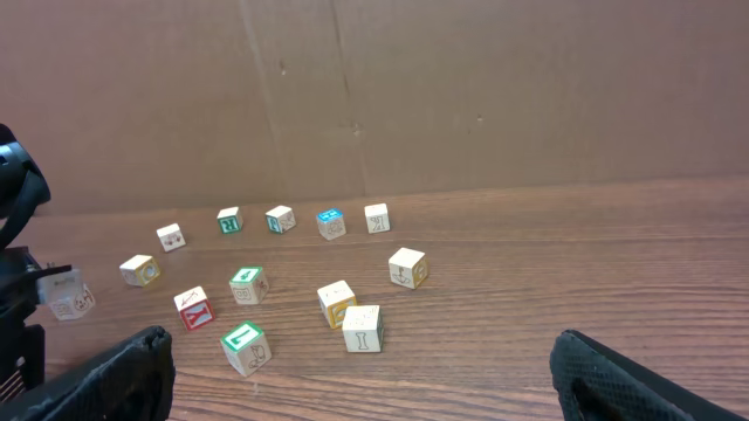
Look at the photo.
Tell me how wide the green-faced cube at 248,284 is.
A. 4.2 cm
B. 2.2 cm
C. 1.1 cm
A. 4.2 cm
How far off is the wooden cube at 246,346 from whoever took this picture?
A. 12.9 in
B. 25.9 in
A. 12.9 in
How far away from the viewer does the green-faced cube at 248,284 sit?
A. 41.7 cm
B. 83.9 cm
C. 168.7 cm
A. 41.7 cm
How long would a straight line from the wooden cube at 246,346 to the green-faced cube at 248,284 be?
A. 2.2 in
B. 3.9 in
B. 3.9 in
